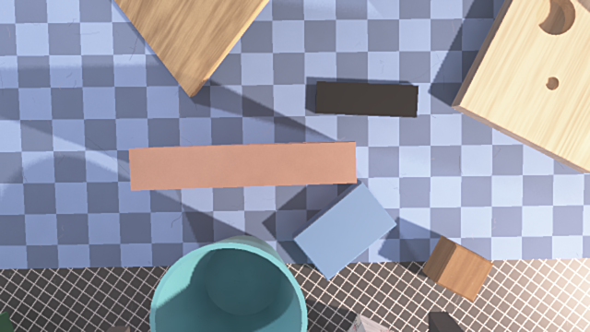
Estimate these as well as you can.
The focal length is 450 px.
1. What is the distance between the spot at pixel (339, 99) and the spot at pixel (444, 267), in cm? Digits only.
14.0
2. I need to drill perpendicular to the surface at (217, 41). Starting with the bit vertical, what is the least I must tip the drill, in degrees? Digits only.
47
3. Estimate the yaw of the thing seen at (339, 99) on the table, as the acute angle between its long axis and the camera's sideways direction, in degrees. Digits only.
2
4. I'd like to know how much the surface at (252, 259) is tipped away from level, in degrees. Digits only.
0
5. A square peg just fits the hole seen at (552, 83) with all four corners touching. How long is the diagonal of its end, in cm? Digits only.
1.0
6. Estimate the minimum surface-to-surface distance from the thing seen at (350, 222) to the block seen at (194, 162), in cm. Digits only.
1.3
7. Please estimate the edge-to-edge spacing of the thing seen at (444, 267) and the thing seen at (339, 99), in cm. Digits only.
9.0
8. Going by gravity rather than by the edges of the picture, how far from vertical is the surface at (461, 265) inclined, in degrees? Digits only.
90
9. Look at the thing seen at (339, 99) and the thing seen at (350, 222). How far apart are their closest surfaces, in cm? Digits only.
4.8
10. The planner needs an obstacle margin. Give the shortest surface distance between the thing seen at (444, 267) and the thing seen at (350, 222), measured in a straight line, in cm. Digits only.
3.9
